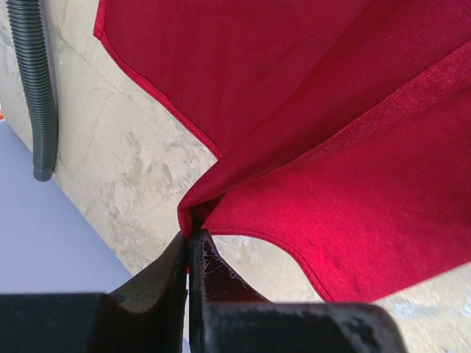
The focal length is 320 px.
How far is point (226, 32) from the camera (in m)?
0.177
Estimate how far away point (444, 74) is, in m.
0.119
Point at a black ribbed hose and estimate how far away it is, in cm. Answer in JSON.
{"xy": [42, 147], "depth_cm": 36.0}
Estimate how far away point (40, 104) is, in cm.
31.1
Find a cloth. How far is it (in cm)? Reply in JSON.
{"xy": [327, 162], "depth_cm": 17.1}
